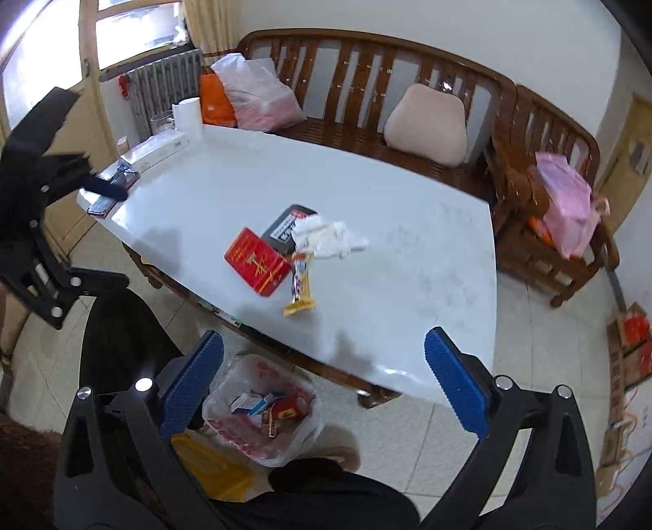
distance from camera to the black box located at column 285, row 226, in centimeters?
37.6 cm or so.
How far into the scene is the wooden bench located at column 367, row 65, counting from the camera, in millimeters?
The camera is 1058 mm from the wooden bench located at column 367, row 65.
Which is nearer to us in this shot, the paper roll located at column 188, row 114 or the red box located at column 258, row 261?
The red box is closer to the camera.
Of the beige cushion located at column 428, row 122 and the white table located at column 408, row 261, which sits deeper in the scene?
The beige cushion.
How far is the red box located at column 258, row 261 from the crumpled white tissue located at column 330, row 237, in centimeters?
About 11.1 cm, straight-line.
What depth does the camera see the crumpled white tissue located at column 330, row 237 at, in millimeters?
I'd say 364 mm.
